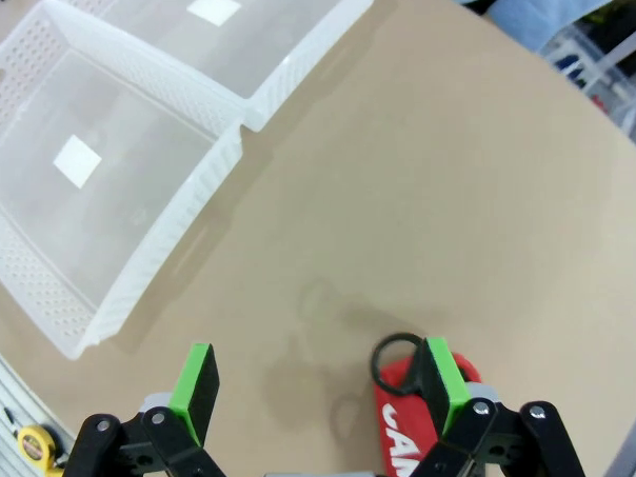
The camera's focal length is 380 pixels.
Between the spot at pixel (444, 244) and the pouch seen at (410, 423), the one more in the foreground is the pouch seen at (410, 423).
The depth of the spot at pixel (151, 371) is 11.4 inches.
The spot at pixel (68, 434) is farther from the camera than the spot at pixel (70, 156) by 3.4 inches.
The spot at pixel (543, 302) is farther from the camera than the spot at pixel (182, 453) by 9.0 inches.
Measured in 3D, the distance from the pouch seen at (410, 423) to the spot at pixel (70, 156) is 14.6 inches.
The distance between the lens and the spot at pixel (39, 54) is 11.8 inches.
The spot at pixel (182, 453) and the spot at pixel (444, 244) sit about 10.9 inches from each other.
